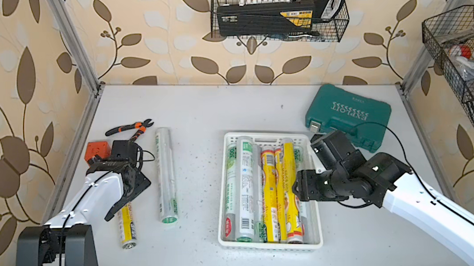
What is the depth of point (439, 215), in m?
0.477
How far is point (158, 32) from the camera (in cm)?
108.6
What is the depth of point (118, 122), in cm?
111.6
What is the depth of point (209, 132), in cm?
108.9
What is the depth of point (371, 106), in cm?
110.6
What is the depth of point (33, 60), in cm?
90.6
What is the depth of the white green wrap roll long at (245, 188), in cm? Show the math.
True size ≈ 30.3 cm
Edges: (245, 135), (245, 242)
Apparent size = 242 − 135 = 107 px
Focal length ≈ 330 px
Distance = focal length × true size ÷ apparent size = 330 × 30.3 ÷ 107 = 93.4 cm
